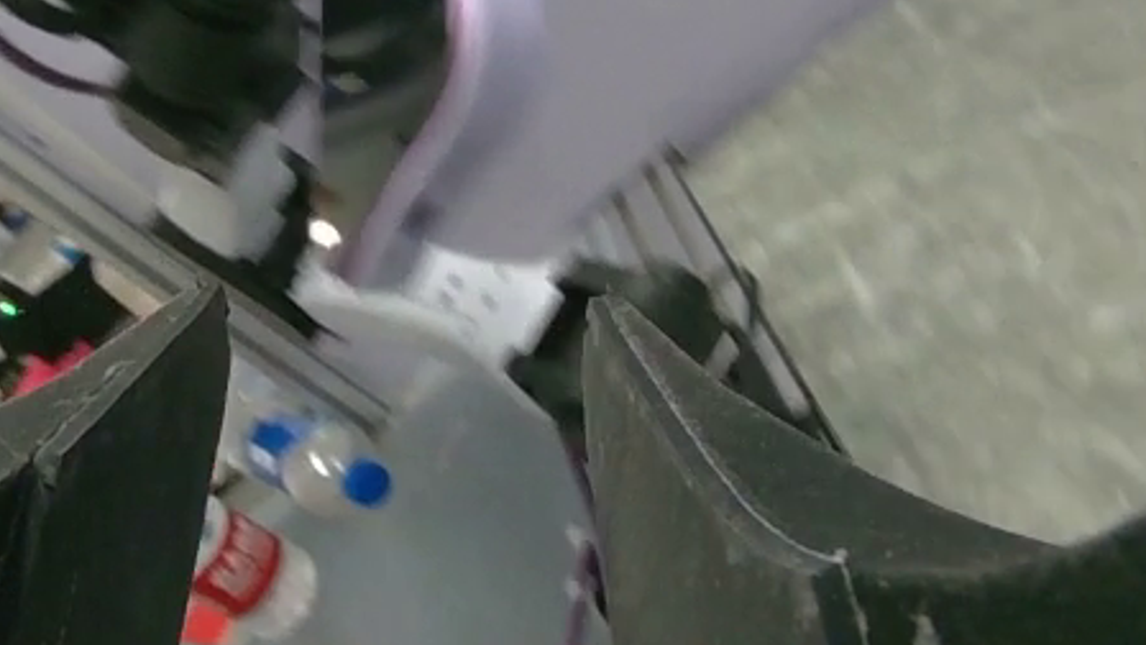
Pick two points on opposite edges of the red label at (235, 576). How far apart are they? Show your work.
Physical span ~ 5.6 cm
Edges: (222, 605), (260, 525)
Span in pixels = sqrt((260 - 222)**2 + (605 - 525)**2) = 89 px
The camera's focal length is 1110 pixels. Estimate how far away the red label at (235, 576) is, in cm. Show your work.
Depth = focal length * physical span / span in pixels = 1110 * 5.6 / 89 = 69.8 cm
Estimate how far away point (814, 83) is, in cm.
72.9
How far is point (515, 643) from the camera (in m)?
0.596
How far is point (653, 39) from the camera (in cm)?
76.0
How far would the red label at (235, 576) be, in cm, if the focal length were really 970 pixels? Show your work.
Depth = focal length * physical span / span in pixels = 970 * 5.6 / 89 = 61.0 cm
